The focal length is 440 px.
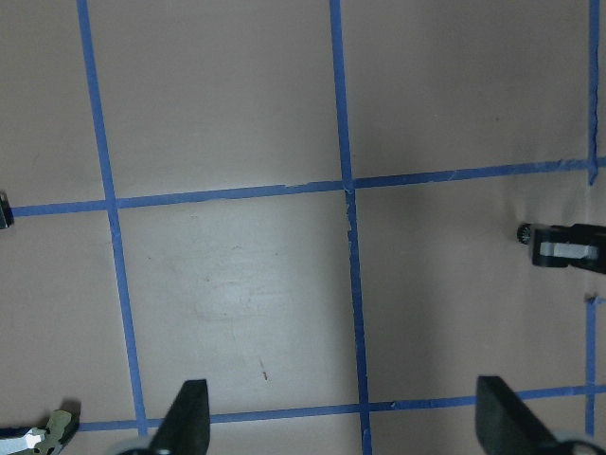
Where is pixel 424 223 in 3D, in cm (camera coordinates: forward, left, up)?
(44.2, -12.0, 0.6)

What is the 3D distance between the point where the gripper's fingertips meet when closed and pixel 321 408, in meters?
0.337

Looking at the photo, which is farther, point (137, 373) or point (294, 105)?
point (137, 373)

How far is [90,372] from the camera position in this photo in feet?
1.528

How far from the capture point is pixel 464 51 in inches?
16.48

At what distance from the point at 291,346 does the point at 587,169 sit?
1.138 ft

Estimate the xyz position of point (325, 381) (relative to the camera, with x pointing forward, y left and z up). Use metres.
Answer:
(0.466, -0.021, -0.161)

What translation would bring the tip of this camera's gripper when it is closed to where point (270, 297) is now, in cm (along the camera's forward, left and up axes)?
(29.3, 4.9, -1.3)

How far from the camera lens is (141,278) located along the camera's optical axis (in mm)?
451

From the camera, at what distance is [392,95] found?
1.394 ft

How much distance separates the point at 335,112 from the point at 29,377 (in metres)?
0.425

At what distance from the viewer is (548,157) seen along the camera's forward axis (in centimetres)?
43.2

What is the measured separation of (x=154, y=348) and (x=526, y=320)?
38.9 cm

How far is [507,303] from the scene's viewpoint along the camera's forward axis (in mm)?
453

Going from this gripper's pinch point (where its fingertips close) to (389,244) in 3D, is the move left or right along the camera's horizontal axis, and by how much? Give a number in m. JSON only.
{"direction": "right", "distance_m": 0.073}

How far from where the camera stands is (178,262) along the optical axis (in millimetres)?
449

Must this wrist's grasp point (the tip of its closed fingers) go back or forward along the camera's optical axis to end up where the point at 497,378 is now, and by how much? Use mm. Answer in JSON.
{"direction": "back", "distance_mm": 19}

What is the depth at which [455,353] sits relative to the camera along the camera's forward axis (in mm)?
461

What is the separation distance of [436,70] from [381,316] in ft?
0.817

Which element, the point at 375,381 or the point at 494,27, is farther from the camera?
the point at 375,381

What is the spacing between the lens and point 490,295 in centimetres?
45.2

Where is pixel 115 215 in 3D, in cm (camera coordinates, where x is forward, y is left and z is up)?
(44.2, 19.1, 1.4)

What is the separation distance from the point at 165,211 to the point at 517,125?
35.8cm

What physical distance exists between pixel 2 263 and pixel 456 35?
0.505m

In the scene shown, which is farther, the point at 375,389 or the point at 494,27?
the point at 375,389
